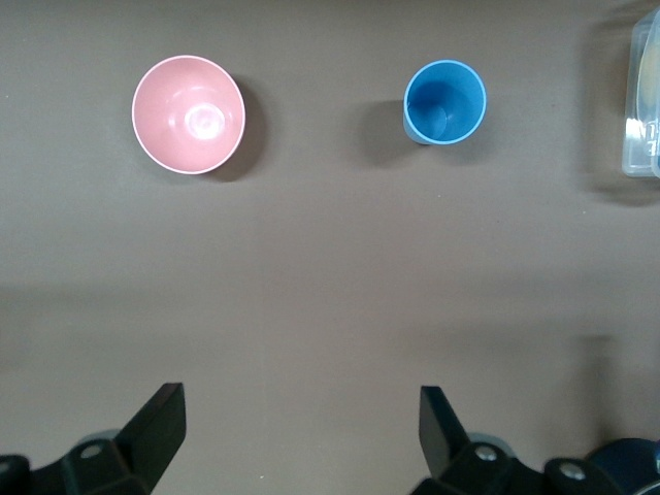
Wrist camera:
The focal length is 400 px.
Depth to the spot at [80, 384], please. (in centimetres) 57.1 cm
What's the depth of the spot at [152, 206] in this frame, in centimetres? 53.4 cm
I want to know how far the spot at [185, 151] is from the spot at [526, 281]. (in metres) 0.477 m
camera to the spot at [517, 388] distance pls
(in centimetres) 54.8 cm
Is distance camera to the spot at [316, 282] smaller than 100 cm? yes
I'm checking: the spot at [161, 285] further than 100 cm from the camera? no
